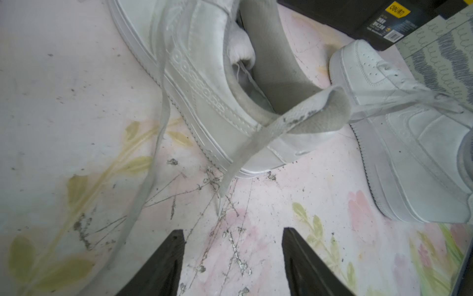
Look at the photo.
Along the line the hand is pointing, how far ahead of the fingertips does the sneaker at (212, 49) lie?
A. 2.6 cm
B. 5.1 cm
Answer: B
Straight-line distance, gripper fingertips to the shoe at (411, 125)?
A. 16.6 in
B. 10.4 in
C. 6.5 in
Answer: B
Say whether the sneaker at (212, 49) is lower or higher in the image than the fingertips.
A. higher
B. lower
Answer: A
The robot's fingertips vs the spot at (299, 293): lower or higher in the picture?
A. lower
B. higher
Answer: B
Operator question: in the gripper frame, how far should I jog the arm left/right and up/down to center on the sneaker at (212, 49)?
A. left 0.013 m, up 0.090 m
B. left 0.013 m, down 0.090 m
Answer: A
